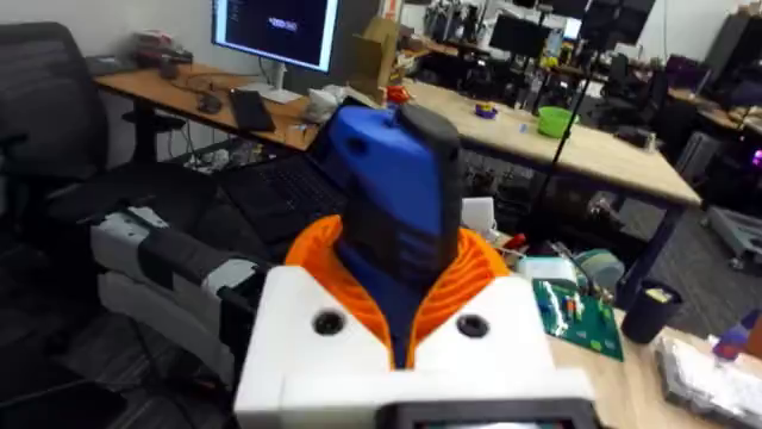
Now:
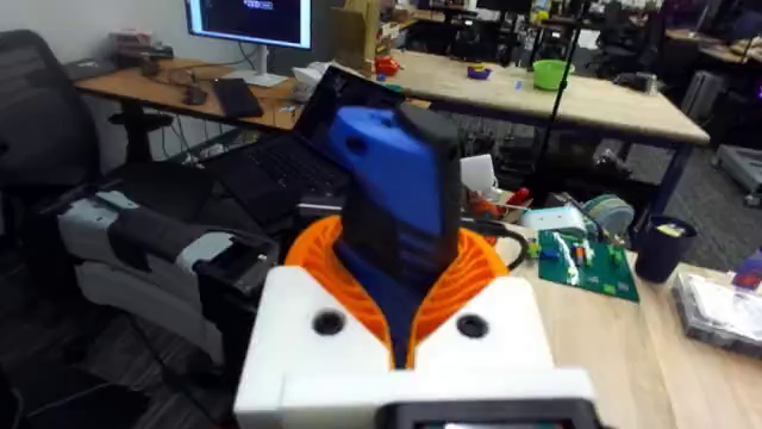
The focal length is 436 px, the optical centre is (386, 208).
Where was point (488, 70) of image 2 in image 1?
[495, 111]
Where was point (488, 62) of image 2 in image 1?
[496, 102]
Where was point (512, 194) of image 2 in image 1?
[509, 238]
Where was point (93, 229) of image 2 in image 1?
[124, 243]
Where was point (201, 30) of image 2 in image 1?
[224, 41]
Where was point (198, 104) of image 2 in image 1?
[212, 112]
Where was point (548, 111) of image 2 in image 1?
[549, 157]
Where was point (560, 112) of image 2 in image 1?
[560, 159]
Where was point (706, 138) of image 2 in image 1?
[698, 200]
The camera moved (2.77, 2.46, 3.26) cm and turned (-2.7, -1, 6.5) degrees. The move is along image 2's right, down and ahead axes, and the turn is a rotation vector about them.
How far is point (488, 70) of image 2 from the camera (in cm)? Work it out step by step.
In image 1: (495, 111)
Lens distortion: small
Without the rotation = (495, 111) rotated by (2.7, 1, -6.5) degrees = (491, 76)
Disparity in y = 76 - 70 = 6 px, too small to triangulate
Depth ~ 254.3 cm
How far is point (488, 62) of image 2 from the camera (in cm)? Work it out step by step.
In image 1: (496, 102)
Lens distortion: small
Without the rotation = (496, 102) rotated by (2.7, 1, -6.5) degrees = (492, 67)
Disparity in y = 67 - 62 = 5 px, too small to triangulate
Depth ~ 291.6 cm
